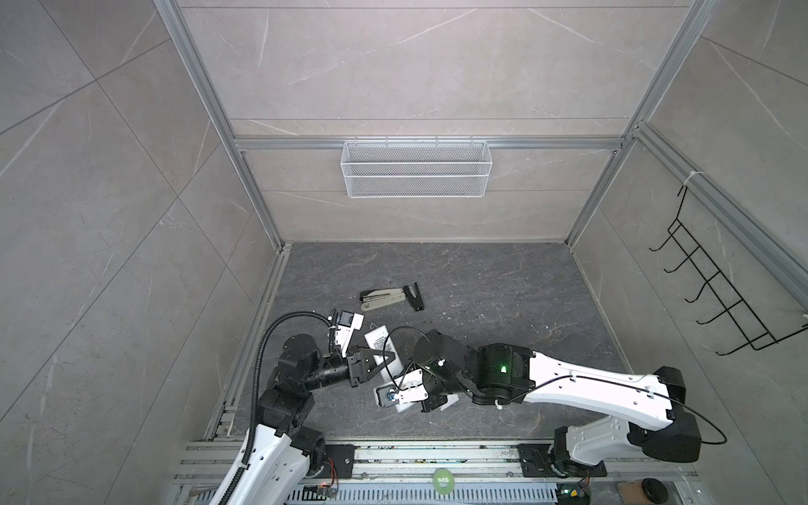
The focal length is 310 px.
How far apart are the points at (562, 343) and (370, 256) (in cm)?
73.0
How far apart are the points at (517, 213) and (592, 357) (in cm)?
54.9
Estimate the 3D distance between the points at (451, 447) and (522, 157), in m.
0.881
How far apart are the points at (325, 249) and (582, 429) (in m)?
0.992
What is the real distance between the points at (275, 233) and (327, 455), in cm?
81.8
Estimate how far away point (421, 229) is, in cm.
122.5
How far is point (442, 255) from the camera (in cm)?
119.3
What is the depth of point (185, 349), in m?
0.762
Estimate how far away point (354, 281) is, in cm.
110.9
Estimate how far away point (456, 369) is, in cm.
46.5
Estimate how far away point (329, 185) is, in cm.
106.9
